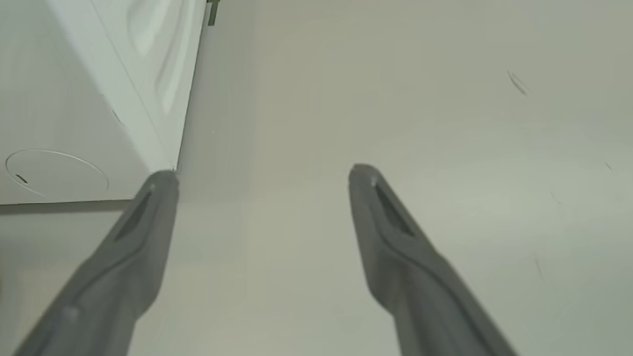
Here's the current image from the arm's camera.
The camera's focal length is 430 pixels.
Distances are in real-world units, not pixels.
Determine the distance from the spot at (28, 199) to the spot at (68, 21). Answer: ~0.290 metres
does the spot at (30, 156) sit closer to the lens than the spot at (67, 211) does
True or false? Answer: true
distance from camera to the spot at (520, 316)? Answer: ~0.441 metres
